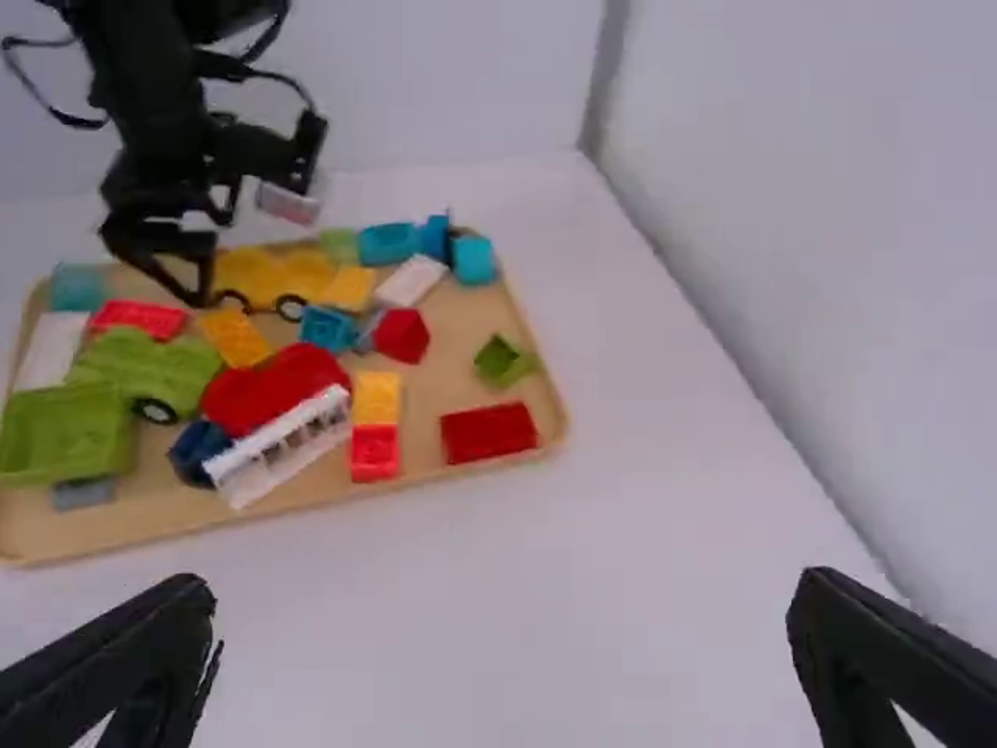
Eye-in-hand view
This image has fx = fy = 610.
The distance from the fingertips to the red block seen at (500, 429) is 0.33 meters.
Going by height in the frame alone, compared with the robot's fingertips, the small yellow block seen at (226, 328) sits higher.
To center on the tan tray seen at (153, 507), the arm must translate left.
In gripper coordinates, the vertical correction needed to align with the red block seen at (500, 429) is 0.14 meters down.
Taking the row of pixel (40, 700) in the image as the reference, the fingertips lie above it.
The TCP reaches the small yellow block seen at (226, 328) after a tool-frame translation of 0.21 meters to the left, 0.09 meters down and 0.36 meters forward.
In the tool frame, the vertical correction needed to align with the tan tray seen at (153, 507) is 0.17 meters down.
